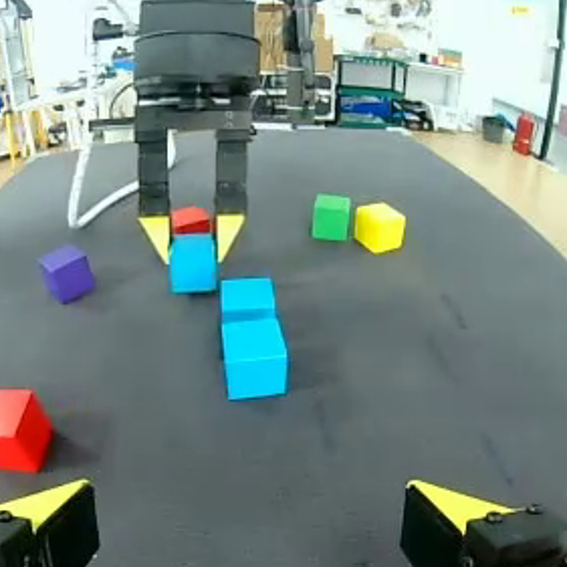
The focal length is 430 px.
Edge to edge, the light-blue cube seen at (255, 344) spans 3 cm.
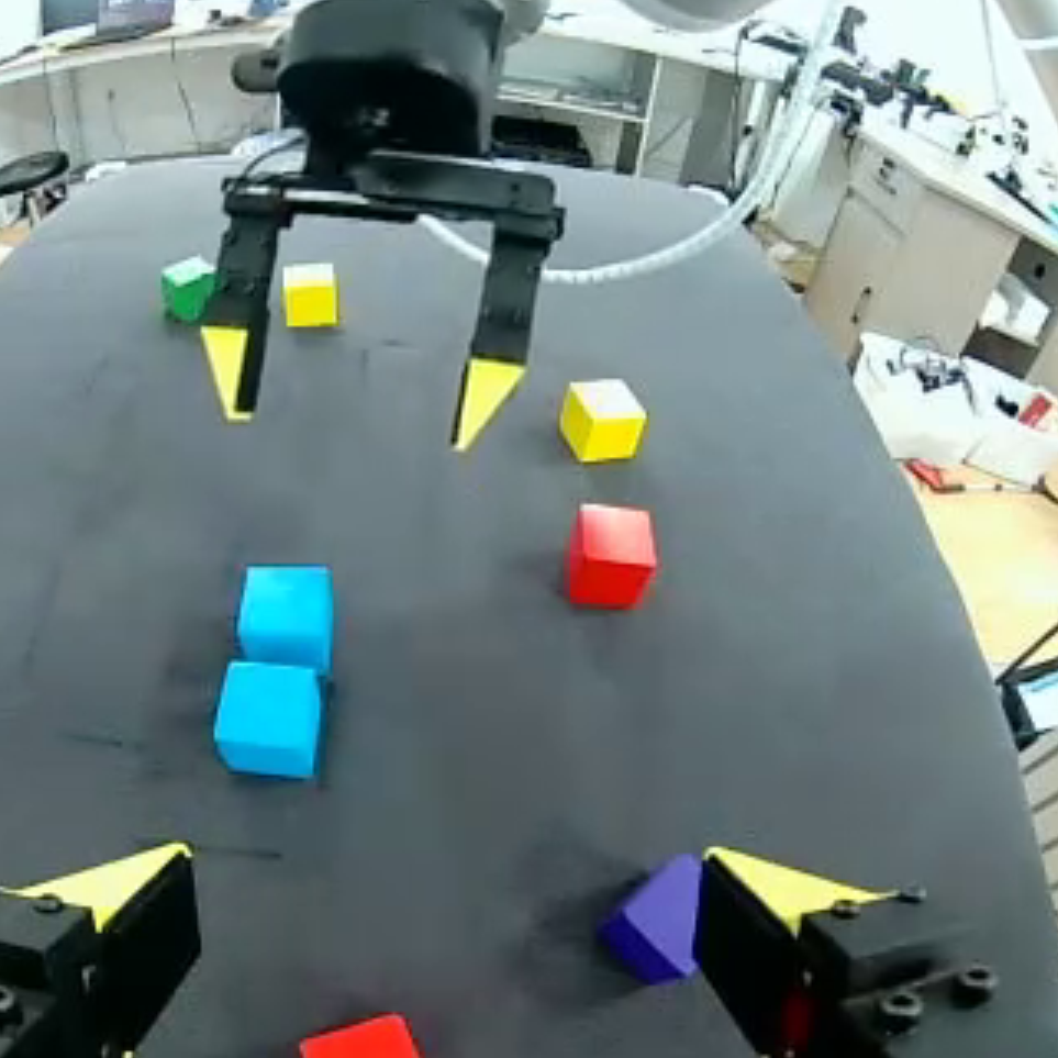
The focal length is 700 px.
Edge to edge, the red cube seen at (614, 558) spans 3 cm.
